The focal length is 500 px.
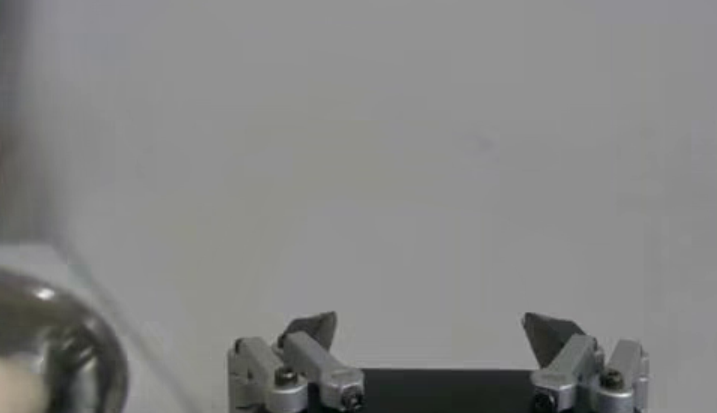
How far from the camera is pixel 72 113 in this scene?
0.92 m

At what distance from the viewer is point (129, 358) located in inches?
25.58

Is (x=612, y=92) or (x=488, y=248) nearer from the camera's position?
(x=612, y=92)

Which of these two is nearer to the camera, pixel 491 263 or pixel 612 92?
pixel 612 92

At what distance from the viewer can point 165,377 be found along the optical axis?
638 millimetres

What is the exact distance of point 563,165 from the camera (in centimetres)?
36.5

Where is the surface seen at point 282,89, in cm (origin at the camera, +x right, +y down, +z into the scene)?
(-8.2, -13.0, 56.5)

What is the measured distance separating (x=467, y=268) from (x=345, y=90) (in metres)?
0.21

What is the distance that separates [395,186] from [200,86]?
1.166 feet

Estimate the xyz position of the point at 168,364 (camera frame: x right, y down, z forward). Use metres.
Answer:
(-0.240, 0.202, 0.661)

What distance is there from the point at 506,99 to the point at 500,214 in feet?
0.30

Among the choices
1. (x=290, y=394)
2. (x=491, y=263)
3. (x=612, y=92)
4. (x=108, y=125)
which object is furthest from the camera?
(x=108, y=125)

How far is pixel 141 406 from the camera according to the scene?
590 millimetres

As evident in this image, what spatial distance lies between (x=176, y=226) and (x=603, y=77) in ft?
1.93

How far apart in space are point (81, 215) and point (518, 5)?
0.81 m

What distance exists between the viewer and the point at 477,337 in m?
0.41

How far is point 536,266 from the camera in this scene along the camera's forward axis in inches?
14.79

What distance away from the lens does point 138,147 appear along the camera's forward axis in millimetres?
781

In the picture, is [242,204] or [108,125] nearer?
[242,204]

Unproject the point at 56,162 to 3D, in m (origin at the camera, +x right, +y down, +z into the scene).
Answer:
(-0.553, -0.080, 0.975)

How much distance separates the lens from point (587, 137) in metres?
0.35

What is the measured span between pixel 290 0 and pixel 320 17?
5.4cm

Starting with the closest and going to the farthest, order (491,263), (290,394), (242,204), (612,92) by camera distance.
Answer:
(290,394) < (612,92) < (491,263) < (242,204)
